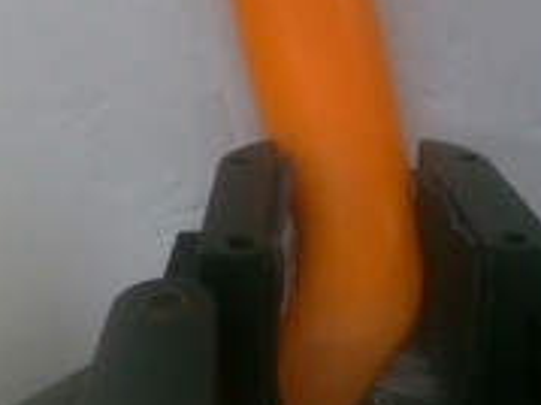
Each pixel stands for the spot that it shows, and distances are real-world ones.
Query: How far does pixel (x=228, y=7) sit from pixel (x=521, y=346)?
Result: 8.6 centimetres
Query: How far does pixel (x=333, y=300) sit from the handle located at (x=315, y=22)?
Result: 3.9 centimetres
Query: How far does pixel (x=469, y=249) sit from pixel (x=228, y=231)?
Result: 2.7 centimetres
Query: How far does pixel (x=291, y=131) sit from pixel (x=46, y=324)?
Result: 5.7 centimetres
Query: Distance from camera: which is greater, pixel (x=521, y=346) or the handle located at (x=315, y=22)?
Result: the handle located at (x=315, y=22)
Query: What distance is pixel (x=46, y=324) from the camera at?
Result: 11.6 centimetres
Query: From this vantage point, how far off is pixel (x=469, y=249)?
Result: 7.2 centimetres
